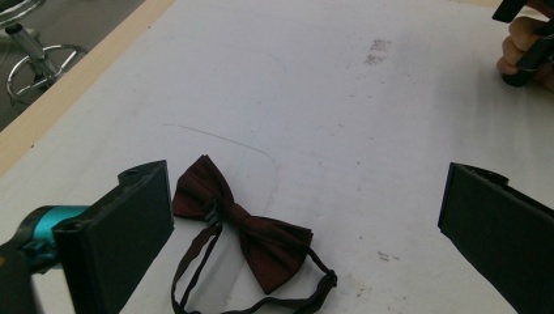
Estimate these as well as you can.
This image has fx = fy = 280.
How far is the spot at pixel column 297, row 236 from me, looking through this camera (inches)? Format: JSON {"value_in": 8.6}
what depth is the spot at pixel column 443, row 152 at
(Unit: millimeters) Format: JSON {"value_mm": 268}
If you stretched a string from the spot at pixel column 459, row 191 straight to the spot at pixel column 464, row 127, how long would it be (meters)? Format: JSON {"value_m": 0.236}
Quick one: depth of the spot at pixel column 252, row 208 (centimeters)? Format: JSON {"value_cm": 24.2}
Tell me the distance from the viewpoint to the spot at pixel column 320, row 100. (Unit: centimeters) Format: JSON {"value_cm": 30.4}
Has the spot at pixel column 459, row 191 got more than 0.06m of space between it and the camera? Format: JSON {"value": true}
